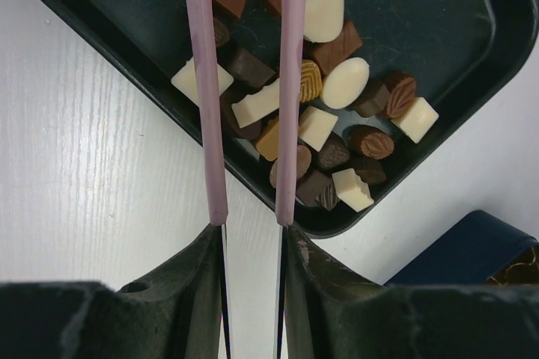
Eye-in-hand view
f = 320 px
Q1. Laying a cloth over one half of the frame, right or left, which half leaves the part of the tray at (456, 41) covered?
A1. right

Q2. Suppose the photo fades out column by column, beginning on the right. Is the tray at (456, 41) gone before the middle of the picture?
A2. yes

